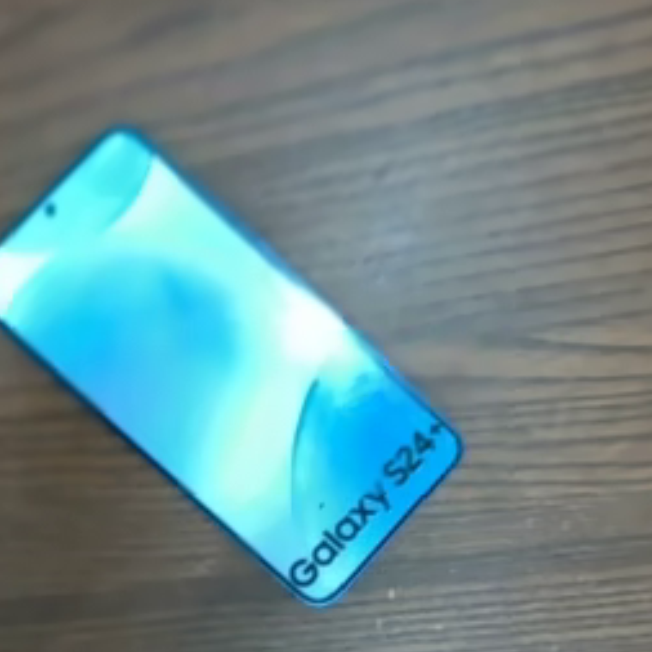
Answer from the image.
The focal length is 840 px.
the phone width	3 inches.
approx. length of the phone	6 inches.
